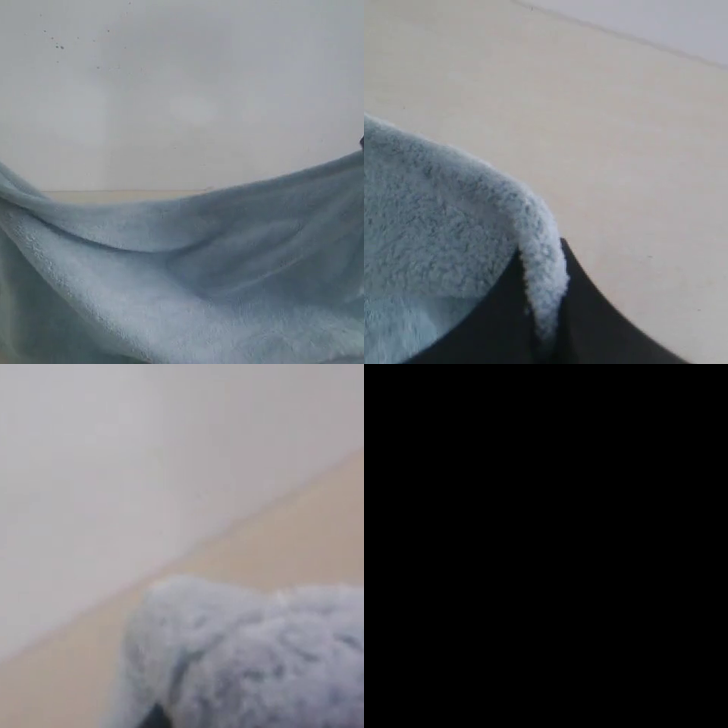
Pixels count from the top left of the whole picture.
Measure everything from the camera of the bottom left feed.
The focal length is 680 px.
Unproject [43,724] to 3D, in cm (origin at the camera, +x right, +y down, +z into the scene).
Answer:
(-10.7, 13.9, 54.4)

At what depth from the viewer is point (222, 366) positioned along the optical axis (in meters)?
0.505

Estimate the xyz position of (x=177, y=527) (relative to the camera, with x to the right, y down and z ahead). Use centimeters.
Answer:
(-0.3, -1.5, 57.6)

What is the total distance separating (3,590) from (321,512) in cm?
27.3

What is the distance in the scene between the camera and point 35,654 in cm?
60.0

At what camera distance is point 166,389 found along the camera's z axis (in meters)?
0.501

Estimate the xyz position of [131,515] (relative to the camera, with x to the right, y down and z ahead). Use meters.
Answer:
(-0.040, -0.025, 0.554)

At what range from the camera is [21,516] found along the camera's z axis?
51.8cm

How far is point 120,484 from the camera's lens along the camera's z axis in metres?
0.534

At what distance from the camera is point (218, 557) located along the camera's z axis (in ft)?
1.984

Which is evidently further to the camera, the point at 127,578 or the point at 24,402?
the point at 127,578

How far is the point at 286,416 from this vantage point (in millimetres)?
551

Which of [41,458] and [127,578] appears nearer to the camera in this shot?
[41,458]

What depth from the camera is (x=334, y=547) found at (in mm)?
557

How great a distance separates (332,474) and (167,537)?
160 millimetres

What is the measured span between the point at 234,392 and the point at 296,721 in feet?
1.498

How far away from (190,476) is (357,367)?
161mm

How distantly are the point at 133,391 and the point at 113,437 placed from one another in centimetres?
3.7

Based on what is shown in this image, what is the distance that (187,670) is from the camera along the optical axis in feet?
0.345

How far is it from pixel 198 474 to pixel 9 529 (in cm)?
15.2
